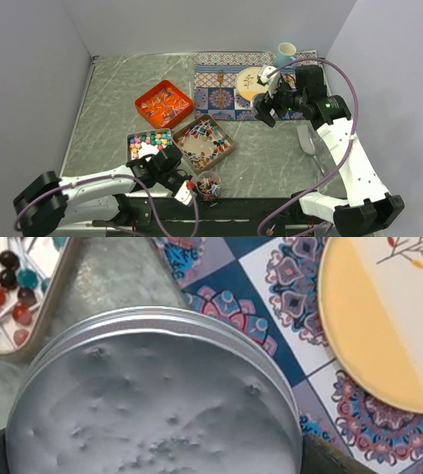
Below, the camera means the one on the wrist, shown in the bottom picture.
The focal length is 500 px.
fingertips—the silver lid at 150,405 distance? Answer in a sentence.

The straight-line distance between the gripper tips and the silver lid at 150,405 is 2.4 cm.

